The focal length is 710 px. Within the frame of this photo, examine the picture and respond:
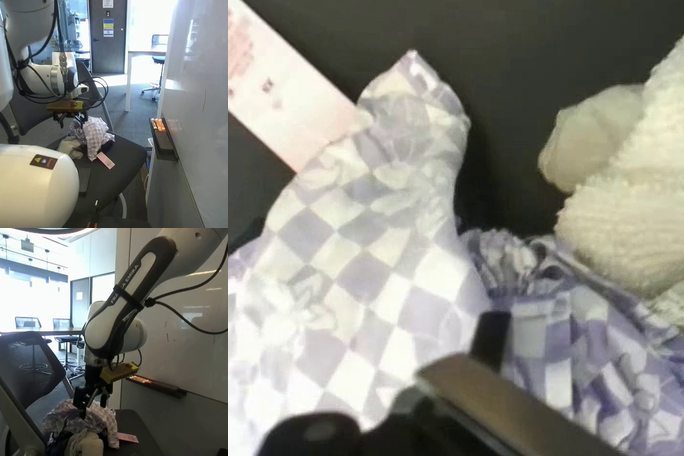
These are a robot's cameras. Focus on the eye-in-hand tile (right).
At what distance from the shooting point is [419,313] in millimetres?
224

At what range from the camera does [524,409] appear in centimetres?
10.3

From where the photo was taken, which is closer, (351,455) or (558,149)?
(351,455)

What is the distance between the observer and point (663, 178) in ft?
0.736

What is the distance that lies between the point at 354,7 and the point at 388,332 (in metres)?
0.149

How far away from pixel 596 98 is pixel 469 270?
0.102m

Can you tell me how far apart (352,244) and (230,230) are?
5.26 inches

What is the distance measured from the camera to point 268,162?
339 millimetres

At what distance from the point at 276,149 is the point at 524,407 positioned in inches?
9.85

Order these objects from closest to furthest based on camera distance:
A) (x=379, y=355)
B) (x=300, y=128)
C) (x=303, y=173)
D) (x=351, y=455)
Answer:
(x=351, y=455)
(x=379, y=355)
(x=303, y=173)
(x=300, y=128)

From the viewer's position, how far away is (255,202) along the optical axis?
347mm

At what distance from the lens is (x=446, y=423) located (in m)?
0.109

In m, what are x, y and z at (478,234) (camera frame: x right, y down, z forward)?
(0.008, 0.002, 0.255)

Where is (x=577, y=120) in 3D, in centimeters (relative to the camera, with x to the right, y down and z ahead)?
(5.0, -4.4, 28.6)

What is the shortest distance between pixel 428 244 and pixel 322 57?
0.129m

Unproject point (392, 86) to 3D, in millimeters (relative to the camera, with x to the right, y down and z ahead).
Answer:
(-25, -57, 296)

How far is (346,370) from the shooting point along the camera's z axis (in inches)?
9.28

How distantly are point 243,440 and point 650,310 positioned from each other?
0.515 ft

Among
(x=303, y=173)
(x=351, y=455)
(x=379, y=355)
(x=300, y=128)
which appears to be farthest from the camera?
(x=300, y=128)

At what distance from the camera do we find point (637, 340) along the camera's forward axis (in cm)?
22.0

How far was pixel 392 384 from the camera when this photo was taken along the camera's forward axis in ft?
0.747

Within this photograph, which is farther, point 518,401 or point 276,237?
point 276,237

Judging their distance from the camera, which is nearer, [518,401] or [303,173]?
[518,401]
